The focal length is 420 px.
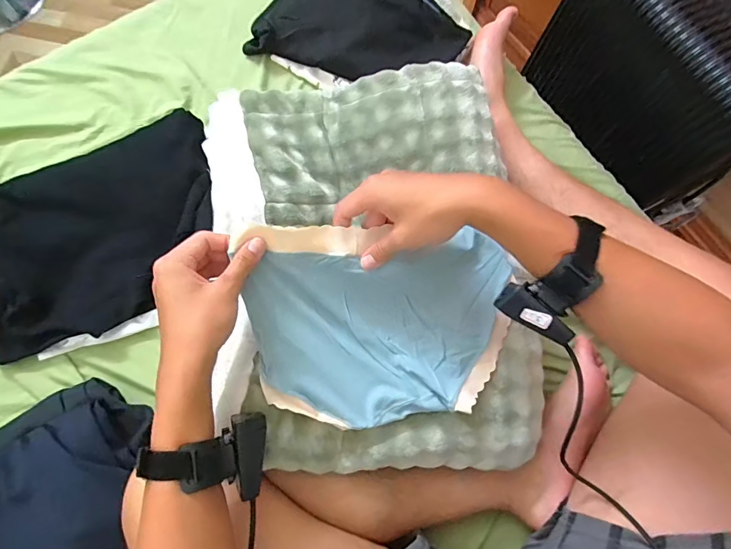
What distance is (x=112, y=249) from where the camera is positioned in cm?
63.5

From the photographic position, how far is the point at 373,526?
0.50 m

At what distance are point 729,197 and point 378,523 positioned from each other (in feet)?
4.92

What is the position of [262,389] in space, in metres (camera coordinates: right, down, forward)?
(-0.107, 0.119, 0.439)

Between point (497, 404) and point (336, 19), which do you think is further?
point (336, 19)

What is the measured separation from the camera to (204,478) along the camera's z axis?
0.34 m

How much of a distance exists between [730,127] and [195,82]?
34.32 inches

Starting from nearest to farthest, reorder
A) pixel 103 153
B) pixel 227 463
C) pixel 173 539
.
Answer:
pixel 173 539, pixel 227 463, pixel 103 153

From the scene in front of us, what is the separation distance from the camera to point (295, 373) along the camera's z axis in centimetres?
44.9

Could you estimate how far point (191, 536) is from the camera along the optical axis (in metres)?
0.33

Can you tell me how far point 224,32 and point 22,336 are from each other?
0.60m

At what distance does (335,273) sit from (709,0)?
70.6 cm

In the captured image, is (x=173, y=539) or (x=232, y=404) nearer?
(x=173, y=539)

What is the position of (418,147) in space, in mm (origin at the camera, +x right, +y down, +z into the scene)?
(66, -159, 533)

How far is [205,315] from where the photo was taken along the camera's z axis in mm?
372

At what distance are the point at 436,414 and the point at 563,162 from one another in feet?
1.69

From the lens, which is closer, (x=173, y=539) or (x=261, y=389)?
(x=173, y=539)

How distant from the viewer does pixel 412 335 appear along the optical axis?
494 millimetres

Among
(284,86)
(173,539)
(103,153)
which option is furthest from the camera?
(284,86)

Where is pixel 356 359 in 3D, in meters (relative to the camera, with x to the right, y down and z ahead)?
(-0.010, 0.094, 0.468)

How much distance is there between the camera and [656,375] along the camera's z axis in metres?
0.37

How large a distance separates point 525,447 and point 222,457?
0.35 meters

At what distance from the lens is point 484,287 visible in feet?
1.67
